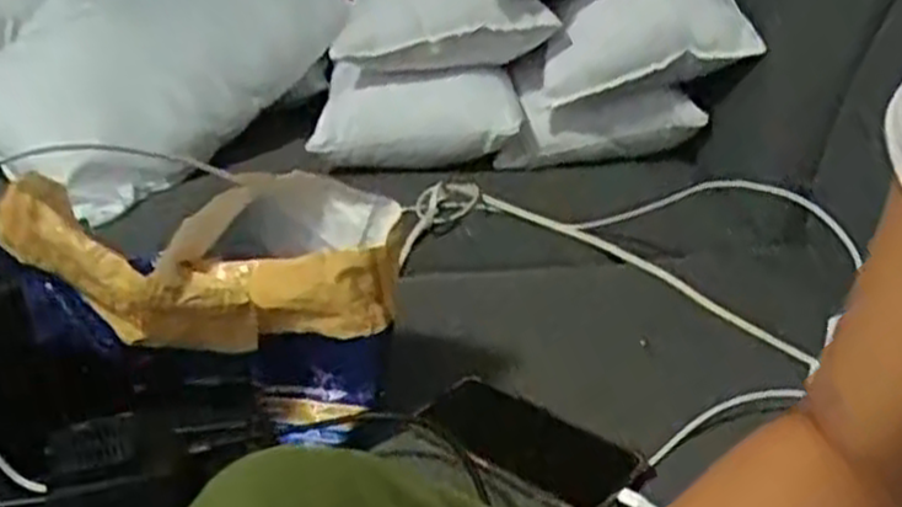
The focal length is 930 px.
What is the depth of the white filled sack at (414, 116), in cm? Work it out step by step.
Edges: (320, 115), (524, 120)
True size ≈ 25.8 cm
Apparent size = √((524 - 320)² + (120 - 115)²) = 204 px
Depth = focal length · true size / apparent size = 930 · 25.8 / 204 = 117.6 cm
